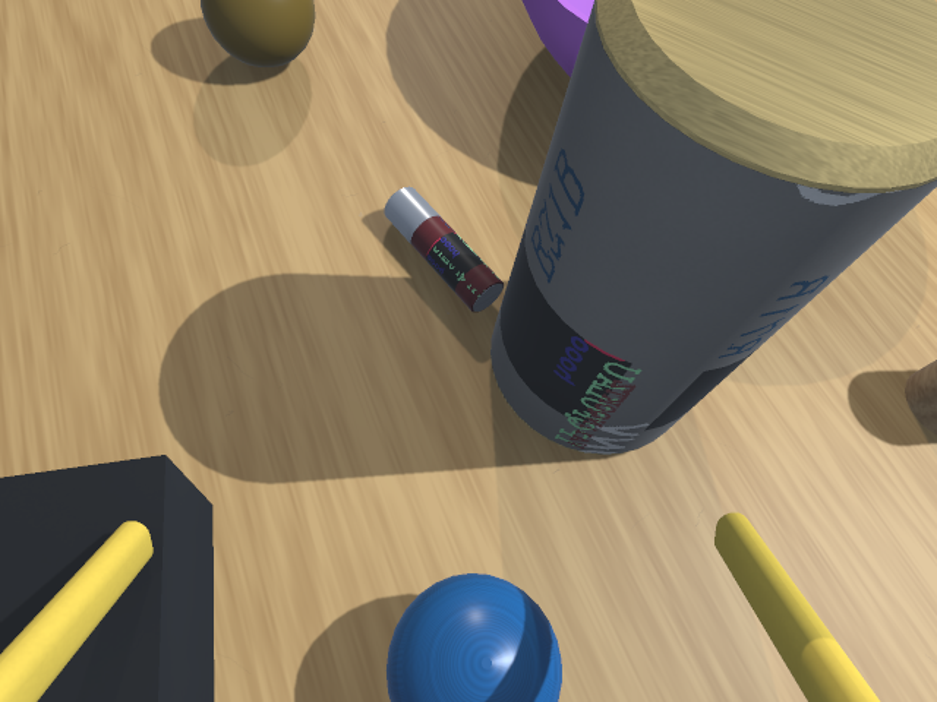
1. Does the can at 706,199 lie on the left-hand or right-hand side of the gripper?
right
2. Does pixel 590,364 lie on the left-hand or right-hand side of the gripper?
right
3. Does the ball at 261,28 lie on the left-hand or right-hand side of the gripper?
left
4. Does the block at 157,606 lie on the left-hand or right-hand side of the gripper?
left
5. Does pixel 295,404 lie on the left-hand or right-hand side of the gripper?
left
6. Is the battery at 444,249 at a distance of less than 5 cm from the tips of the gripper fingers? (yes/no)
No.
